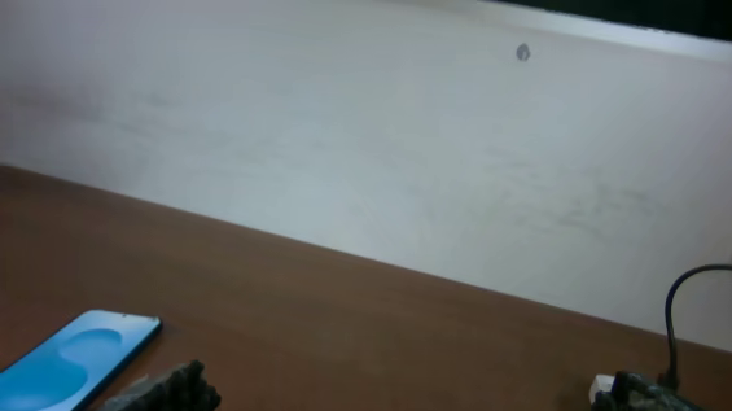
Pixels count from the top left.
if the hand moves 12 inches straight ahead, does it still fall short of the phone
no
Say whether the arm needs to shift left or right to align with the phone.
The phone is positioned to the gripper's left.
